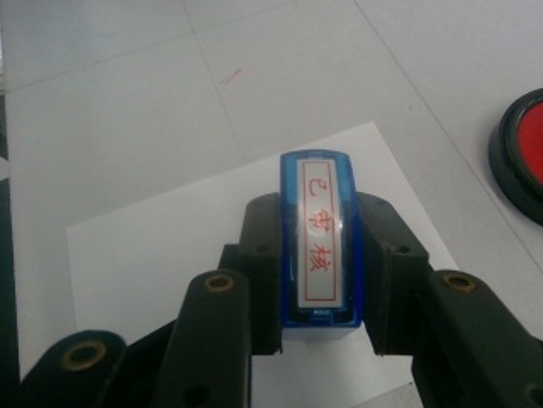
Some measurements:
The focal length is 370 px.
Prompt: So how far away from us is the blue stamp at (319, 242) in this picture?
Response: 90mm.

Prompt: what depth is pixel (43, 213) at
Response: 169mm.

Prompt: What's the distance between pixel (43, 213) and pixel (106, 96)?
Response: 68mm.

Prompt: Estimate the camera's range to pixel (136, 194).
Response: 169mm.

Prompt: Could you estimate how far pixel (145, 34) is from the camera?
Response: 211mm.

